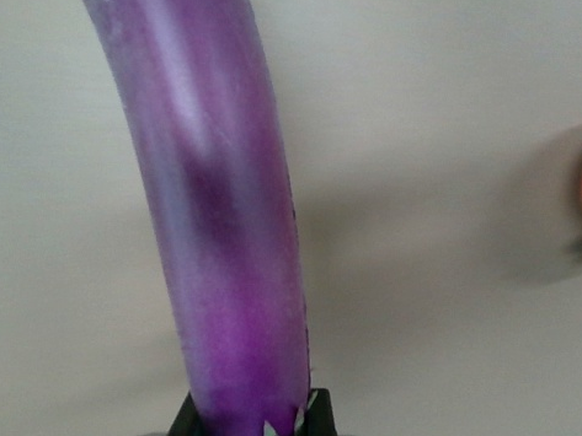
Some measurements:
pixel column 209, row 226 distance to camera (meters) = 0.116
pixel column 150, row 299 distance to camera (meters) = 0.246
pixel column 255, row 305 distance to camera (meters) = 0.122
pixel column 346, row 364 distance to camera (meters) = 0.258
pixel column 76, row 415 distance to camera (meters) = 0.256
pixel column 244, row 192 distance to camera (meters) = 0.117
